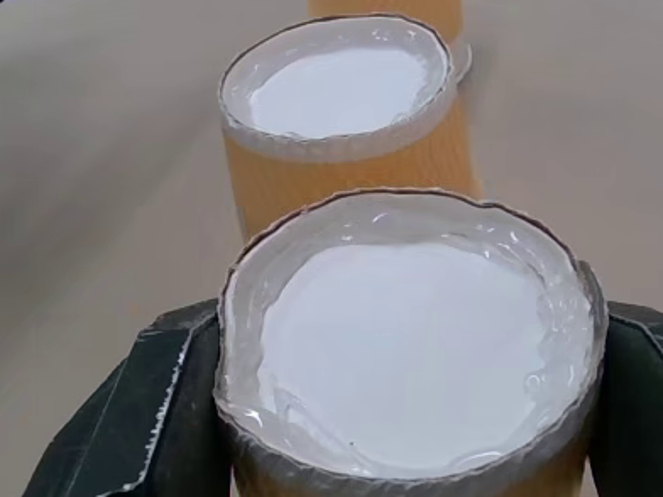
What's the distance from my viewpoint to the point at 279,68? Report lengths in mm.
Approximately 152 mm

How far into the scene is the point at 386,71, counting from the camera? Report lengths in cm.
Approximately 14.5 cm

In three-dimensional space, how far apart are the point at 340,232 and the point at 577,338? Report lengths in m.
Approximately 0.039 m

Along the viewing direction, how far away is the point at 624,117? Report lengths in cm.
Approximately 25.4 cm

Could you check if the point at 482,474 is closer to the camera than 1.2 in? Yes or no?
No

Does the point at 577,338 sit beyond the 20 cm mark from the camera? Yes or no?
No

